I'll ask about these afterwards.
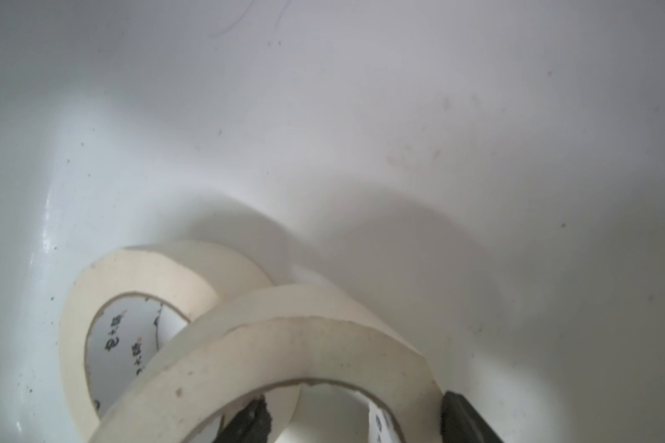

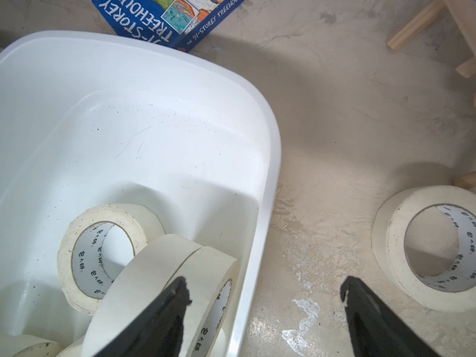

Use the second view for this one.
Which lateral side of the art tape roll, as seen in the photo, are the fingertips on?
left
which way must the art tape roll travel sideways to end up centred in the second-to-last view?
right
